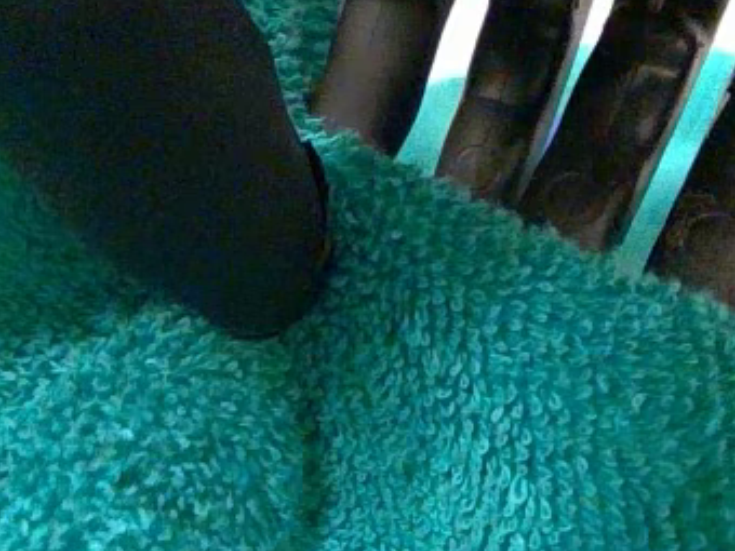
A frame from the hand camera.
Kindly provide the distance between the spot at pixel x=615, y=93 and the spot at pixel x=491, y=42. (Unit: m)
0.022 m.
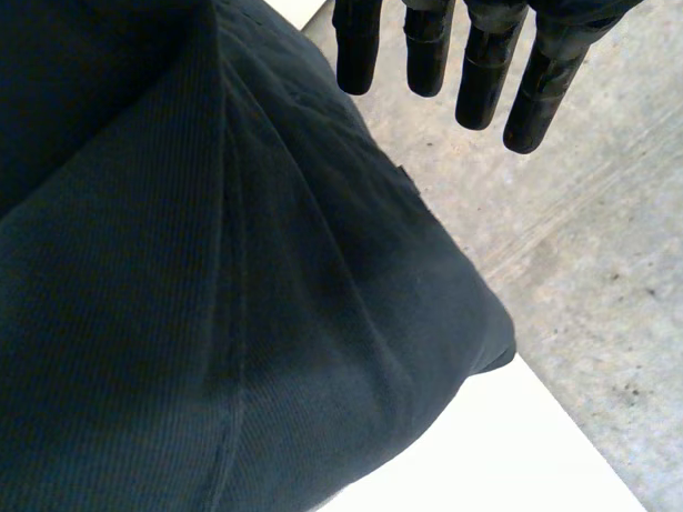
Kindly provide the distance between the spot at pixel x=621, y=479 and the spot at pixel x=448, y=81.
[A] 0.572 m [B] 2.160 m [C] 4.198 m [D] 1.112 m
A
